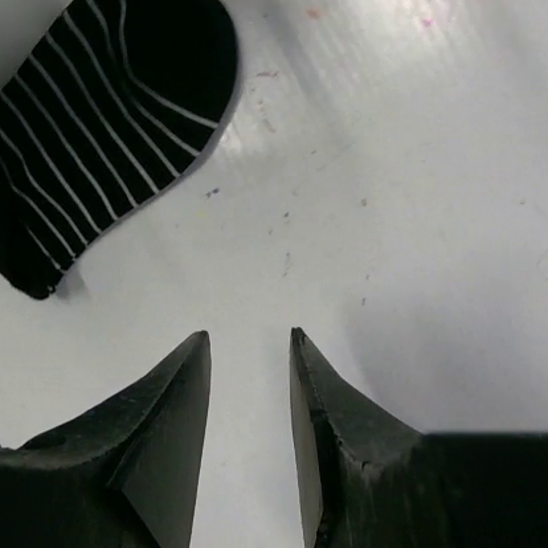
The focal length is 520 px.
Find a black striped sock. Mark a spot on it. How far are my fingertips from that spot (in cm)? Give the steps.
Where the fingertips would meet: at (247, 344), depth ≈ 14.9 cm
Black striped sock: at (118, 97), depth ≈ 21.8 cm
Ahead = object depth − fingertip depth = 21.8 − 14.9 = 6.9 cm
Right of the fingertips ≈ -5.7 cm
Down from the fingertips ≈ -9.5 cm
Straight-line distance = √(ahead² + right² + down²) = √(6.9² + (-5.7)² + (-9.5)²) = 13.1 cm
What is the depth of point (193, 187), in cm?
22.1
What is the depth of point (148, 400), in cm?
9.5
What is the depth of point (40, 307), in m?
0.257
